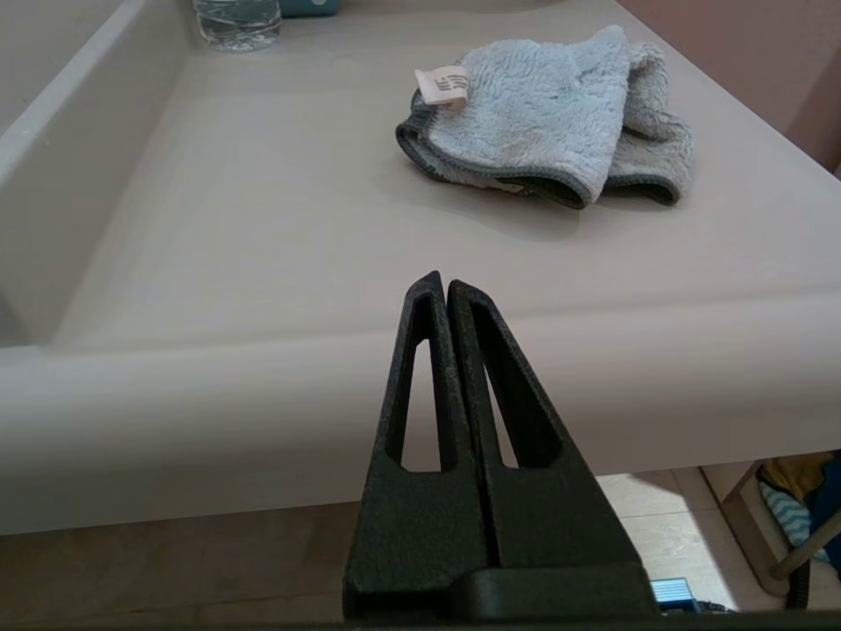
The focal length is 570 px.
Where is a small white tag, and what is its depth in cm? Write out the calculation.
Position in the image: (444, 81)
Opposite edges: (419, 87), (467, 87)
Size in pixels = 467 - 419 = 48 px
True size ≈ 2.3 cm
Depth = focal length × true size / size in pixels = 570 × 2.3 / 48 = 27.3 cm
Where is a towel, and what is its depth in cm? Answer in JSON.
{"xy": [565, 132], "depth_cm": 25.8}
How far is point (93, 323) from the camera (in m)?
0.225
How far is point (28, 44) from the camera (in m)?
0.414
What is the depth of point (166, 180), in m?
0.301
